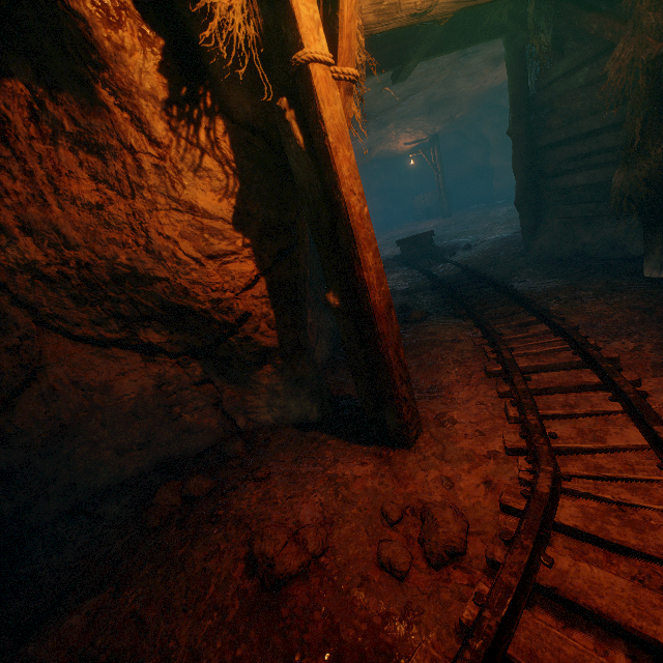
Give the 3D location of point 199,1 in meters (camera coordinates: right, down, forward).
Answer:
(-0.85, -2.13, 2.14)

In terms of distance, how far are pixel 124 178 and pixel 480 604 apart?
11.9 ft

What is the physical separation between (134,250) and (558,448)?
3716 millimetres

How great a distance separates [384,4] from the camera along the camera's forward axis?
10.7ft

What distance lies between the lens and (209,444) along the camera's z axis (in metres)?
3.85

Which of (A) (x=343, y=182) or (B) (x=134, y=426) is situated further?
(B) (x=134, y=426)

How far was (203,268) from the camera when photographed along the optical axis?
292 centimetres

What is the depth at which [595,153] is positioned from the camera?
5707mm

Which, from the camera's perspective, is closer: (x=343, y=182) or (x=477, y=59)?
(x=343, y=182)

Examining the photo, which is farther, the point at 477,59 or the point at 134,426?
the point at 477,59

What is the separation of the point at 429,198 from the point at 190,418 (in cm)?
2378

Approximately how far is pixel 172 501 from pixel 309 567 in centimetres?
148

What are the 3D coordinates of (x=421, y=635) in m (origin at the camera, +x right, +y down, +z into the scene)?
(0.46, 1.57, 1.71)

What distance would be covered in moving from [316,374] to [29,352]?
2832mm

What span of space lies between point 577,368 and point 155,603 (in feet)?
13.7

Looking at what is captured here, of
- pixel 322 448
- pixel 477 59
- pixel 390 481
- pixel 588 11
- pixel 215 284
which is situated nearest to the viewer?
pixel 390 481

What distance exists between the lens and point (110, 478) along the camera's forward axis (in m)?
3.46

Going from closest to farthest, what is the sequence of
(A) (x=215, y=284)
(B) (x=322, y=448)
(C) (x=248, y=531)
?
(C) (x=248, y=531), (A) (x=215, y=284), (B) (x=322, y=448)

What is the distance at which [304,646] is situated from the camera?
174 cm

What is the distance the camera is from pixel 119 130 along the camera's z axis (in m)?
2.51

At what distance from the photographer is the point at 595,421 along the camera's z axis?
8.54 ft

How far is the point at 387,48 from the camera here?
5.34m

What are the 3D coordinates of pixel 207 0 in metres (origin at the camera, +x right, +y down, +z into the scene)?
(-0.76, -2.02, 2.03)
